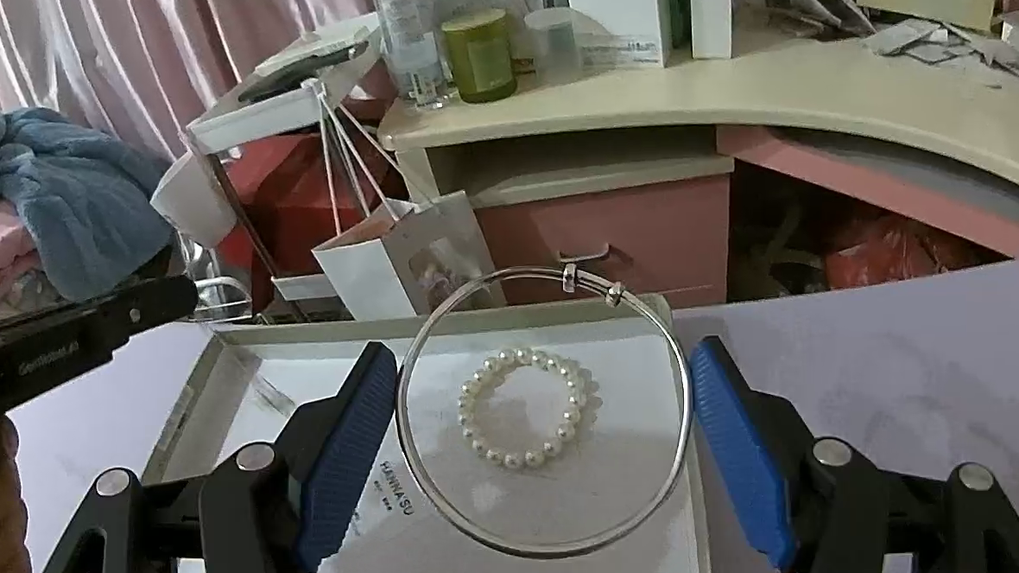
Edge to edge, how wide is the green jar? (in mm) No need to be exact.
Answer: 71 mm
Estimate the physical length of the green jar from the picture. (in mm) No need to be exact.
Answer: 103 mm
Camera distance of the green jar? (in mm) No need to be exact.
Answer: 565 mm
